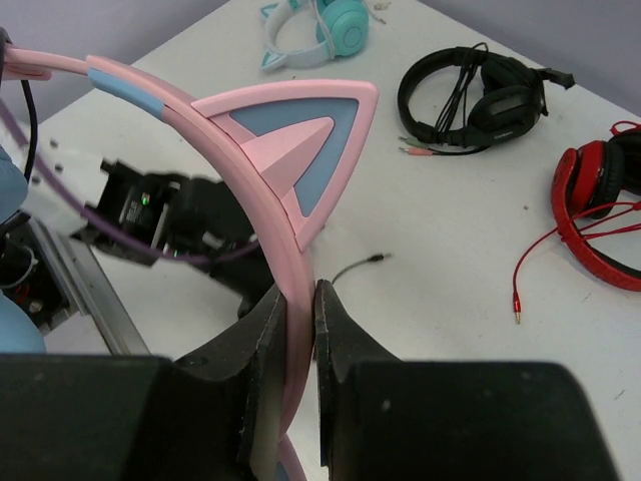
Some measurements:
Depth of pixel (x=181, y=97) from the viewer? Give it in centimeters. Approximately 11.1 centimeters.
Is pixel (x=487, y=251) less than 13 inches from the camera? no
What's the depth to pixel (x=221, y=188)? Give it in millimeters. Approximately 335 millimeters.
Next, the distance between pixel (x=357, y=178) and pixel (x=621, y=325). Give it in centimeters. I get 35.7 centimeters.
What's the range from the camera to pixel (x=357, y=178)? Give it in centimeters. The camera is 55.8 centimeters from pixel (x=357, y=178).
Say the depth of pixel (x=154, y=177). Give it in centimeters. Estimated at 37.3 centimeters.
